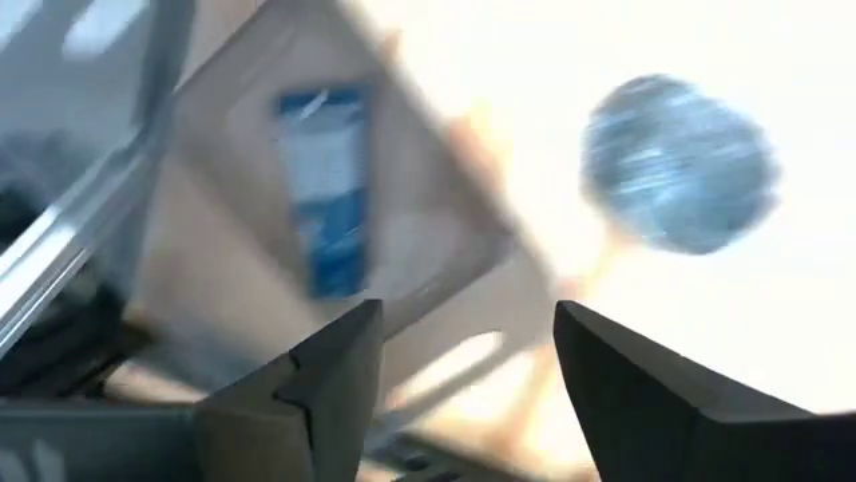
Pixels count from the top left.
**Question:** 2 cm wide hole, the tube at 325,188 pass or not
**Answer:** No.

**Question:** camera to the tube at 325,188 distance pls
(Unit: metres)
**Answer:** 0.216 m from the camera.

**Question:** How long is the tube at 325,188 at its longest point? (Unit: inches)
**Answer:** Around 4.3 in long.

